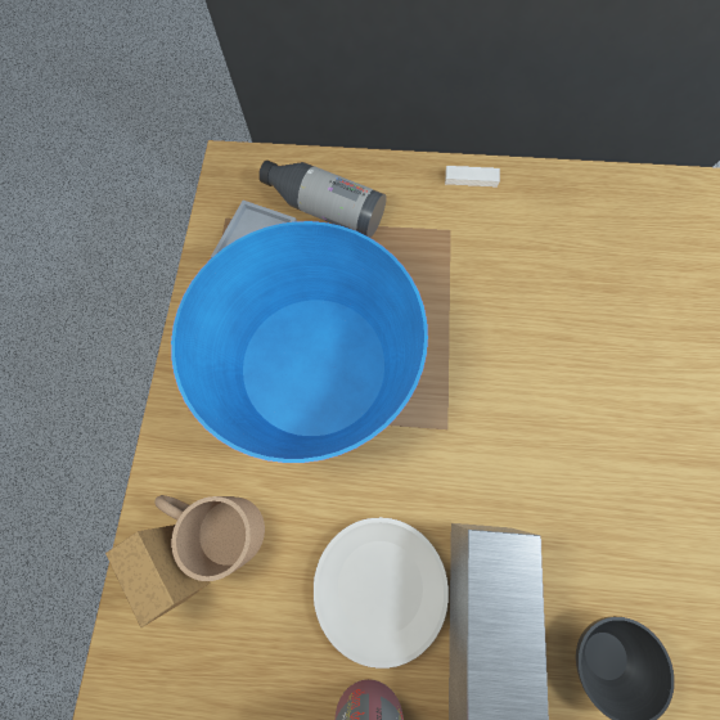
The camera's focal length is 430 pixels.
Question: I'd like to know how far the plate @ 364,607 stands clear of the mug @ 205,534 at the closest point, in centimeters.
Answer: 6.5

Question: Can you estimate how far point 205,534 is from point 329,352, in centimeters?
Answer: 24.5

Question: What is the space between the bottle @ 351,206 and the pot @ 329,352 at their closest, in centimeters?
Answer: 7.0

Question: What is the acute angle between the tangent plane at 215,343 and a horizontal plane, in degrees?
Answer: 71

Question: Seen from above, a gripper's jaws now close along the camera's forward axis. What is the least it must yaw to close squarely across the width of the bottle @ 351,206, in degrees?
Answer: 26

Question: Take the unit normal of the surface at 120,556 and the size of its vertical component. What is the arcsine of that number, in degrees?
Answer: 90

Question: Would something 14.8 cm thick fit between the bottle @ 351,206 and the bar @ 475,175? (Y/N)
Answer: N

